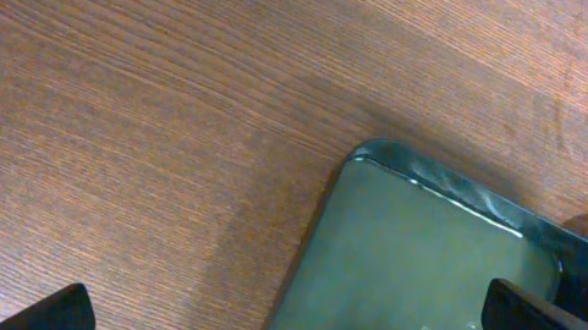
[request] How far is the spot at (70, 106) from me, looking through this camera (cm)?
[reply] 22.3
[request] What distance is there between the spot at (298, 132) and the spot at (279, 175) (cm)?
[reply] 2.9
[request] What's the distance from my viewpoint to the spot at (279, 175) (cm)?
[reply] 24.4
